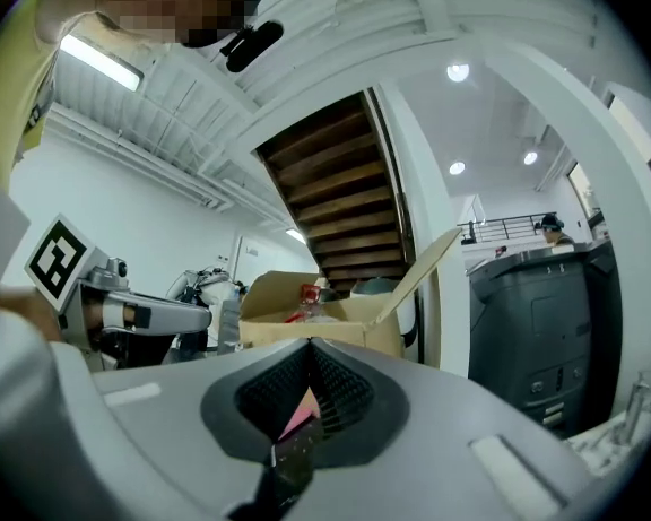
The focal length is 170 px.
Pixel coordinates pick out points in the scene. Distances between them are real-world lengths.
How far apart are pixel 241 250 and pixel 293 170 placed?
1.802 m

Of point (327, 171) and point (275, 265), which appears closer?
point (327, 171)

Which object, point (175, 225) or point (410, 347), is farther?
point (175, 225)

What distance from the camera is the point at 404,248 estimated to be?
1.928 m

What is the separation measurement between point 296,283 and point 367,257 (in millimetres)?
1601

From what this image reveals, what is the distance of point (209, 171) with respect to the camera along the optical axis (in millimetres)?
1707

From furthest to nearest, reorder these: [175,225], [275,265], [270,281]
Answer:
1. [275,265]
2. [175,225]
3. [270,281]

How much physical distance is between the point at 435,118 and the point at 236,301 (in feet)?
15.823

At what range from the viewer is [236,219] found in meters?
2.791

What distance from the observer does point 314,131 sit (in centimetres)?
138.8

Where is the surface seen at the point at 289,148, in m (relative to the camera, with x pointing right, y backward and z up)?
(-0.351, -1.540, 1.150)

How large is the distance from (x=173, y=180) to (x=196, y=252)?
1.098 m

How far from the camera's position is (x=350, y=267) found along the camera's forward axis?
8.243ft

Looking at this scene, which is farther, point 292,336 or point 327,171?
point 327,171

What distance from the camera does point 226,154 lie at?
1481 mm

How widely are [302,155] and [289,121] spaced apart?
43.6 centimetres

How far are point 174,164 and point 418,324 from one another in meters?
3.507

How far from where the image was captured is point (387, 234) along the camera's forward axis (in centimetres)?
198.7

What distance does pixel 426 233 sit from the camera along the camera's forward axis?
2.242ft

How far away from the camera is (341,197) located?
6.194 ft

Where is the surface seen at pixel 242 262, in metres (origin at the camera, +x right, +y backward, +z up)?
(-1.478, -2.838, -0.042)

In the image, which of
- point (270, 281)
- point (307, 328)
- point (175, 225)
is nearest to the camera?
point (307, 328)

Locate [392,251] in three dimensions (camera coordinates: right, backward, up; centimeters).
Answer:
(85.4, -210.7, 11.4)
